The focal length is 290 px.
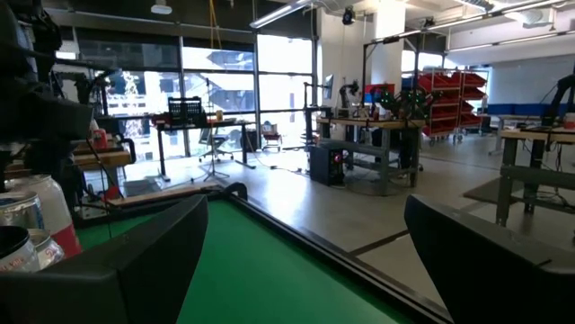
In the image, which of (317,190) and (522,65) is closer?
(317,190)

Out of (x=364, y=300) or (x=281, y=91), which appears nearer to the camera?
(x=364, y=300)

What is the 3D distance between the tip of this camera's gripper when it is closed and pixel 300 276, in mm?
353

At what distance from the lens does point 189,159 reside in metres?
4.576

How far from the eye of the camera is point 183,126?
350.5 centimetres

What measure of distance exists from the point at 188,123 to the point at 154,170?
3.120 feet

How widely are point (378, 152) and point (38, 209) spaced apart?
10.443ft

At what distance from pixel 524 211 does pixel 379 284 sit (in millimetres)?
3041

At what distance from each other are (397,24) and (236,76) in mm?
2719

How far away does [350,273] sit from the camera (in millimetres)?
429

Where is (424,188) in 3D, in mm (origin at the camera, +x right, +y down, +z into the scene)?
(1524, 286, 3215)

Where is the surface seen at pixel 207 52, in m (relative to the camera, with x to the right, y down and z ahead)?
(-1.240, -1.729, 4.584)

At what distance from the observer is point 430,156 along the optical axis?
4727 millimetres

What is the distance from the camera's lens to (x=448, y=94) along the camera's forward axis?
426.2cm

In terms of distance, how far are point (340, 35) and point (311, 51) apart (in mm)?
630

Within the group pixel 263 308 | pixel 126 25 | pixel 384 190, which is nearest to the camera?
pixel 263 308

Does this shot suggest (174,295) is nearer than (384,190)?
Yes

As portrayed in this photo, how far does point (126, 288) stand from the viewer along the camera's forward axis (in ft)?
0.200

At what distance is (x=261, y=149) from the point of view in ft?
16.292

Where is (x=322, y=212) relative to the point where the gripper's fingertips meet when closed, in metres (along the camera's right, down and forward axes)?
(0.318, 0.436, 2.538)

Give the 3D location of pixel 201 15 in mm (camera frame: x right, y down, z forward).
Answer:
(-1309, -2259, 4469)

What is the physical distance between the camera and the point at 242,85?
4858mm

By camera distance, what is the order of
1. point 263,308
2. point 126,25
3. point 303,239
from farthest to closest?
point 126,25 → point 303,239 → point 263,308

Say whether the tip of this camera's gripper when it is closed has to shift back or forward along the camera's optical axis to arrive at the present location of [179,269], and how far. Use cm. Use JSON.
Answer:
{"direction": "back", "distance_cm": 2.5}

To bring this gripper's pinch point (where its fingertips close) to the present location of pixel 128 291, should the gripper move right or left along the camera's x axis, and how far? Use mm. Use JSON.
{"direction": "left", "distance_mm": 44}

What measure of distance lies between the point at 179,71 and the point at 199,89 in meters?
0.383

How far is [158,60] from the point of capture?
430.6 centimetres
